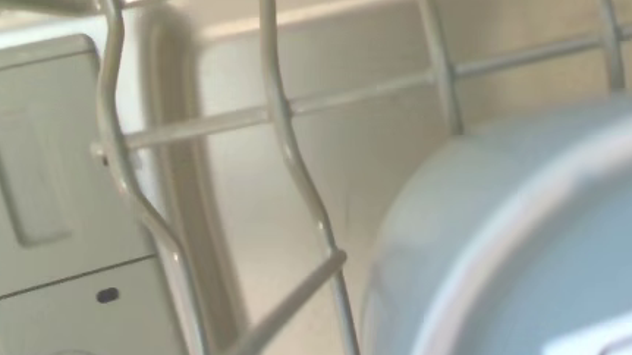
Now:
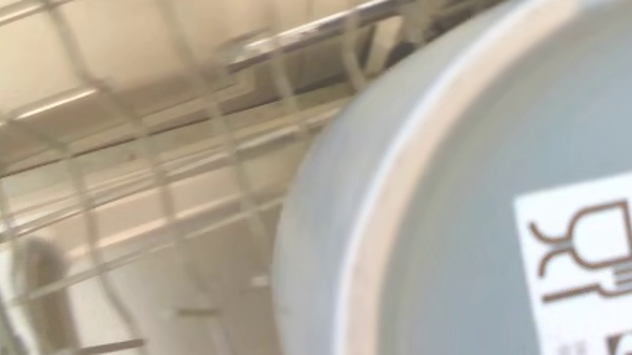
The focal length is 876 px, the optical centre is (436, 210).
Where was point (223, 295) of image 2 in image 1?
[405, 124]
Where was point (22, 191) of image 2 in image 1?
out of view
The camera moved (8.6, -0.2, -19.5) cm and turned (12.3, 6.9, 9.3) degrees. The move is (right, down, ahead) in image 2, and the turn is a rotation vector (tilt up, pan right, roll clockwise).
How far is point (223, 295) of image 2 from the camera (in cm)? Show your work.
Match in image 1: (405, 124)
Lens distortion: small
With the camera's turn undone = (405, 124) rotated by (-12.3, -6.9, -9.3) degrees = (300, 327)
Parallax in x = 300 - 223 = 77 px
Pixels from centre = 300 - 436 = -136 px
Depth = (focal length · move right - pixels from centre · move ahead) / parallax = (876 · 8.6 - (-136) · (-19.5)) / 77 = (7533.6 - 2652) / 77 = 4881.6 / 77 = 63.4 cm
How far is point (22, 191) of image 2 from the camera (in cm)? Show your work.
Match in image 1: out of view, so can't triangulate
Estimated depth ≈ 61.2 cm
